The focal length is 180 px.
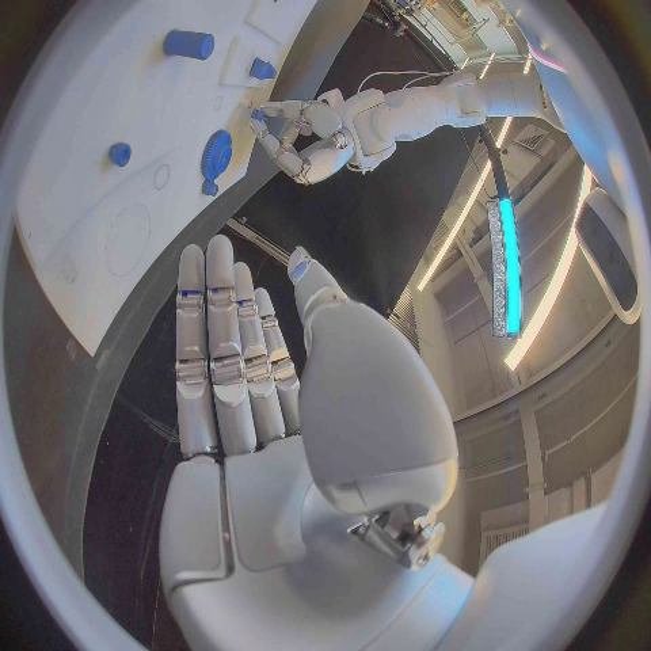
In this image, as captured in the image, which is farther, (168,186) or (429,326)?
(429,326)

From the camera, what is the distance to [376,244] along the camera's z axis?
3.466 ft

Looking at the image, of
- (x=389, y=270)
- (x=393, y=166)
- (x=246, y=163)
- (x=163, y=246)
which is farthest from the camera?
(x=389, y=270)

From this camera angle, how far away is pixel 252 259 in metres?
0.952

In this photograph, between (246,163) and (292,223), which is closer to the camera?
(246,163)

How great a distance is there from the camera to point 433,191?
85.6 centimetres

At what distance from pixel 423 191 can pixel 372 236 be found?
0.389m

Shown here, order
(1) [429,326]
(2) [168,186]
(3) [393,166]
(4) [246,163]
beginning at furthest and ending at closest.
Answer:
(1) [429,326], (3) [393,166], (4) [246,163], (2) [168,186]

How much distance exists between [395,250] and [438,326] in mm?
1726

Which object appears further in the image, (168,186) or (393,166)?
(393,166)

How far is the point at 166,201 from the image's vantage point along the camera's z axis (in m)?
0.150

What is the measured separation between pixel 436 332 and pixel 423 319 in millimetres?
301

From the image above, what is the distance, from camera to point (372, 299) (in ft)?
4.222

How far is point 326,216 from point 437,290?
263.0cm

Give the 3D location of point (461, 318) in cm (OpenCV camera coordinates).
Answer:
(217.5, -8.5, 229.4)

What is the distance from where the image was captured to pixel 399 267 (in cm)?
114.2

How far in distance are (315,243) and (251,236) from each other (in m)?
0.383

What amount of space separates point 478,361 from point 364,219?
2352mm

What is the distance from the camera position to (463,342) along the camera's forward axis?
2218 millimetres

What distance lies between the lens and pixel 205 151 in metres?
0.169

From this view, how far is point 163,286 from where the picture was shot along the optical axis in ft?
0.737

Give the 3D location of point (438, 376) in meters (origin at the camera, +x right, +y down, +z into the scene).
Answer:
(1.345, 0.462, 1.772)

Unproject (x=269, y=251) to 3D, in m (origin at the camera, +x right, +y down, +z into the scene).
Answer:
(-0.290, -0.344, 1.017)
